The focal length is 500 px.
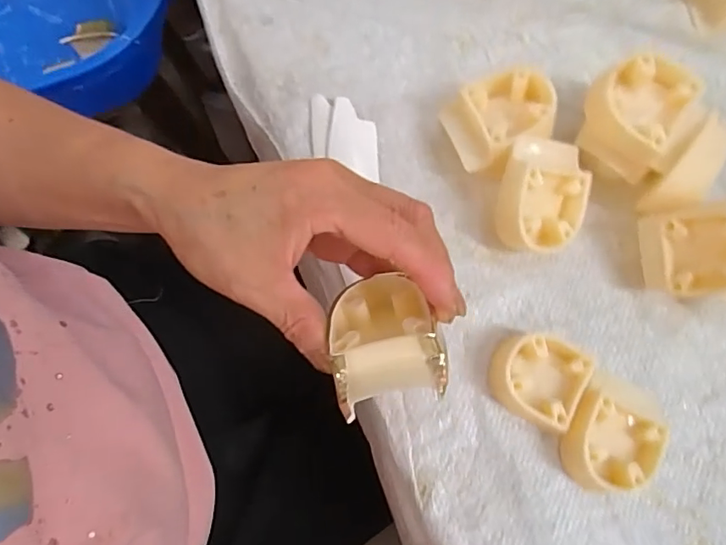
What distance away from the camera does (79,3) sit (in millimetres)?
667

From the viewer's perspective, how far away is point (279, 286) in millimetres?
215

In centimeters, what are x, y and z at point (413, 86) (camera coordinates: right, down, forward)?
(3.4, -12.1, 34.1)

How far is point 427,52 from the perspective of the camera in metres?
0.343

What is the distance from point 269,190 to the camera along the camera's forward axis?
0.204m

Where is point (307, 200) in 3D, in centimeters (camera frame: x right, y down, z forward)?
(-2.1, -2.7, 19.7)

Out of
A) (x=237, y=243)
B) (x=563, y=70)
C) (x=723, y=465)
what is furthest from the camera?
(x=563, y=70)

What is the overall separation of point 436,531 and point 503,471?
5.0 centimetres

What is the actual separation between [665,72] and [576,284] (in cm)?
12.4

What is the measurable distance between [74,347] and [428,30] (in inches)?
11.29

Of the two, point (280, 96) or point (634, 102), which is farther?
point (280, 96)

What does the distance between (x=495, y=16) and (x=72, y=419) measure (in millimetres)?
350

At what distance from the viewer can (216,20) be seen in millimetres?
360

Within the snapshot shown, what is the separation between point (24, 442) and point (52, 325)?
0.058 meters

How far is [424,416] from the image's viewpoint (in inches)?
11.13

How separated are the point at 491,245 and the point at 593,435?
12.6 centimetres

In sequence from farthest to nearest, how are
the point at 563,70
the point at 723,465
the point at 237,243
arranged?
1. the point at 563,70
2. the point at 723,465
3. the point at 237,243

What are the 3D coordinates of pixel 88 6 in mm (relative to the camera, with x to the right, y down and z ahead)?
(-335, -324, 664)

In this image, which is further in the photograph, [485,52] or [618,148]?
[485,52]

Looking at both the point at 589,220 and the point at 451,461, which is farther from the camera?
the point at 589,220

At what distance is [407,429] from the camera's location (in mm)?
283

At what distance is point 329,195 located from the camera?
0.649 feet

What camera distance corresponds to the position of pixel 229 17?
35.6 cm
